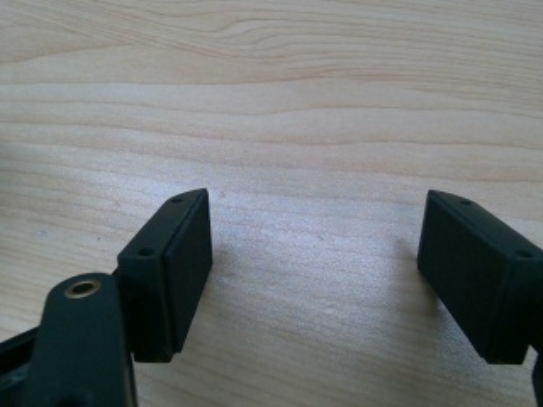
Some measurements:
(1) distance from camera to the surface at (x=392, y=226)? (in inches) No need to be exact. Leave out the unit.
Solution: 4
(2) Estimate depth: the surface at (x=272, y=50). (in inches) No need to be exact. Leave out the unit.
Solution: 6
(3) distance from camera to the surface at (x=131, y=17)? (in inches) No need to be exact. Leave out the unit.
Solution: 6
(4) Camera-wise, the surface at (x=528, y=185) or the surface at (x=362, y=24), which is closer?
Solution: surface at (x=528, y=185)
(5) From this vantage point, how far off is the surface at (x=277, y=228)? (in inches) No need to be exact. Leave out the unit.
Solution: 4
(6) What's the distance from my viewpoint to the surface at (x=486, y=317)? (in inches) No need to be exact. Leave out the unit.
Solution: 3
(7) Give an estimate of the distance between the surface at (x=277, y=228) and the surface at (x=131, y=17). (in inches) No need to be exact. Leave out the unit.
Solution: 5
